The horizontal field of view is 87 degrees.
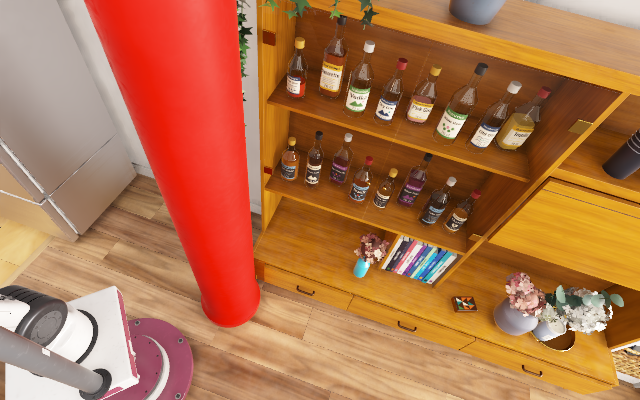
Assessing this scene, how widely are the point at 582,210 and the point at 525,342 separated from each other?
0.888m

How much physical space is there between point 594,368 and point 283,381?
4.997ft

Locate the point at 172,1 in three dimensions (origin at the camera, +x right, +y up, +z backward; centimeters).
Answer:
(-24.8, 33.4, -56.4)

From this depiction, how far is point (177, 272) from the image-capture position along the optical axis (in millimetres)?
2017

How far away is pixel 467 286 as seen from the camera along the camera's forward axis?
5.913 feet

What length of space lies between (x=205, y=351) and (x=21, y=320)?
3.447 feet

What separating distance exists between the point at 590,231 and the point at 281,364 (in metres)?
1.506

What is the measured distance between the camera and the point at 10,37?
1338 mm

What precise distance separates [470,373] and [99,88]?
262.4 centimetres

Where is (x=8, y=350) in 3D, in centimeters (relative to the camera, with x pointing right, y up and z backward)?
(-61.9, -29.9, -66.7)

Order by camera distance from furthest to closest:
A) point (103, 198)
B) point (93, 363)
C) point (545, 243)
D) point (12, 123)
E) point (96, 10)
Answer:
point (103, 198)
point (12, 123)
point (545, 243)
point (93, 363)
point (96, 10)

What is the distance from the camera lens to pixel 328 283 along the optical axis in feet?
5.623

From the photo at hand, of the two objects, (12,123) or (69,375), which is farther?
(12,123)

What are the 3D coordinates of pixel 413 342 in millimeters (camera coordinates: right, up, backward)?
(540, -824, -1939)

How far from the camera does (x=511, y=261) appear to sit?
1.884m

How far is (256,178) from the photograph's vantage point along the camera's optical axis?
81.50 inches

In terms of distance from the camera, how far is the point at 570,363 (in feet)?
5.312

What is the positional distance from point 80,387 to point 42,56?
1.393m

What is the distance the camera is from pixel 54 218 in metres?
1.813

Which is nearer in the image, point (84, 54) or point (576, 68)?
point (576, 68)

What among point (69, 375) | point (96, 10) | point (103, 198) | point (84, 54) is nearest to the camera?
point (96, 10)

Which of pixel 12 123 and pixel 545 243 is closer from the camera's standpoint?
pixel 545 243

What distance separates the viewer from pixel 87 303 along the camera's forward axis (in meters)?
1.191
